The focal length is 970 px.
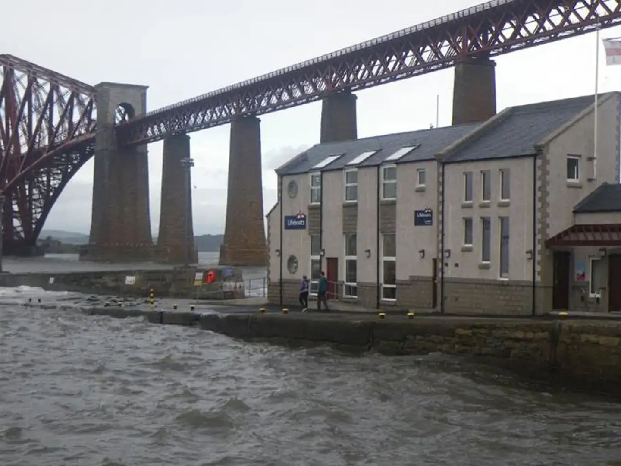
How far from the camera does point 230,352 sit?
1246 inches

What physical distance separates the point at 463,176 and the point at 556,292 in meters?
5.48

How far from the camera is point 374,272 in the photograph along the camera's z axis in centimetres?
3943

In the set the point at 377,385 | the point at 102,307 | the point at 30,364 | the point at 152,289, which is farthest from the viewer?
the point at 152,289

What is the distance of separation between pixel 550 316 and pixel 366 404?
10495mm

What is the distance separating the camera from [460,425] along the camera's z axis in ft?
67.3

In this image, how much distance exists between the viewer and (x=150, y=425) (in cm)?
2071

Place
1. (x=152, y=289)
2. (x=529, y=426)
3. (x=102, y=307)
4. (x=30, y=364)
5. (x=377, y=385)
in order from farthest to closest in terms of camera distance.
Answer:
1. (x=152, y=289)
2. (x=102, y=307)
3. (x=30, y=364)
4. (x=377, y=385)
5. (x=529, y=426)

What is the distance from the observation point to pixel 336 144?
155ft

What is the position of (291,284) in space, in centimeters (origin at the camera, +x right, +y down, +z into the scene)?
(-87, 235, 4419)

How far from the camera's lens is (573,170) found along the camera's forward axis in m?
34.2

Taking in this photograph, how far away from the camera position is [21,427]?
66.4 feet

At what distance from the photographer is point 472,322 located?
2796 centimetres

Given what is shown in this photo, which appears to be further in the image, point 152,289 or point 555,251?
point 152,289

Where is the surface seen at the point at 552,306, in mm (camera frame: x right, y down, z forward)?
(8301, 2507, 33105)

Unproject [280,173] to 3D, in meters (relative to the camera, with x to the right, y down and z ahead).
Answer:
(-1.42, -2.79, 45.56)

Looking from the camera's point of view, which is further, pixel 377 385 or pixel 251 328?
pixel 251 328

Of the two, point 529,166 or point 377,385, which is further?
point 529,166

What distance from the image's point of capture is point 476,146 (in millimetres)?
36749

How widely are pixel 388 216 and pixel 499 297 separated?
6969 mm

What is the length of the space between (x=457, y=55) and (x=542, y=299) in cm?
3969

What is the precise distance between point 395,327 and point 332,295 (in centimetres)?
1201

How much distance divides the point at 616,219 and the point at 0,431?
69.7ft
